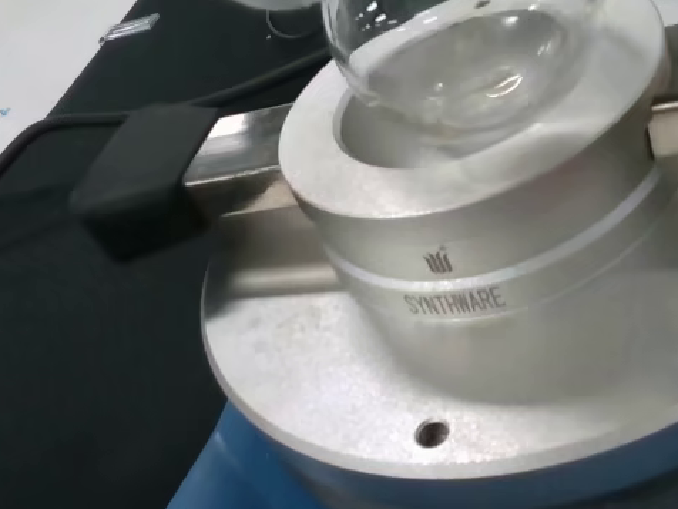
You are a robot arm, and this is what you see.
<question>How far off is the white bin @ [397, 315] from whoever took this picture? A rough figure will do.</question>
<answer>white bin not visible</answer>
<question>How far back is the spot at [44, 9] relative to the grey metal block @ [489, 247], as seen by the camera? A rough figure will do.</question>
<answer>325 centimeters</answer>
<question>From where this photo was taken, how far away is the spot at [249, 181]? A rough figure will do.</question>
<answer>19 centimeters</answer>
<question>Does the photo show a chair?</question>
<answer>no</answer>
